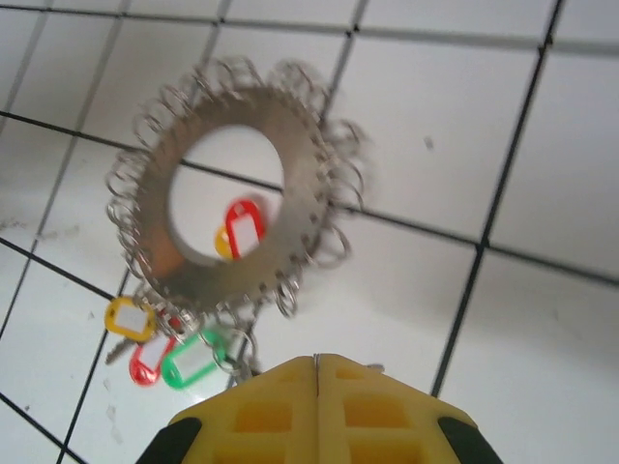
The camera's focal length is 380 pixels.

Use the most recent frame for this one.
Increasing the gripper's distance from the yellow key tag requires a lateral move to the right.
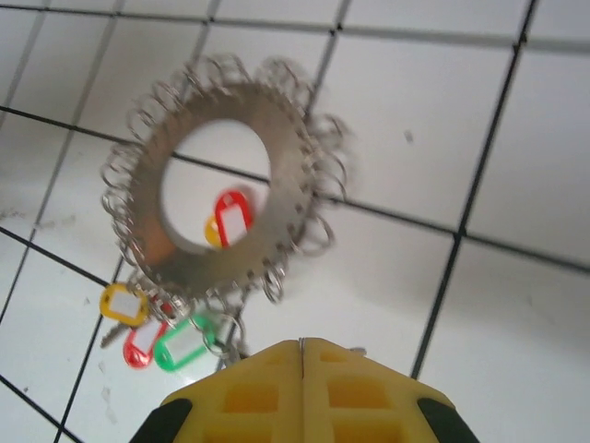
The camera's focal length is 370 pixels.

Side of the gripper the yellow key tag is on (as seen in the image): left
